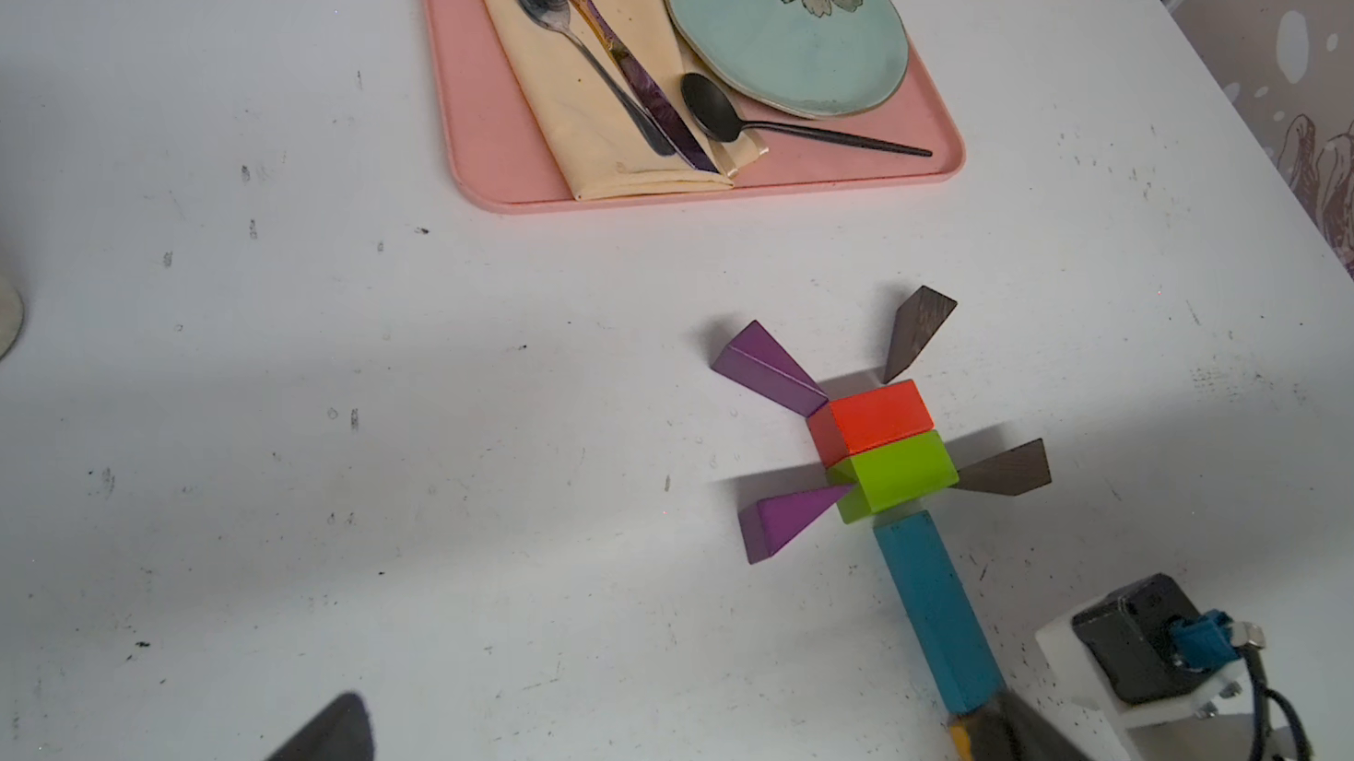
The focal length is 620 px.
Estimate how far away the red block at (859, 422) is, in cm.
35.4
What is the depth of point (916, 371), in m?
0.402
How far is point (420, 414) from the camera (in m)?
0.314
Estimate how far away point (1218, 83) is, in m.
0.691
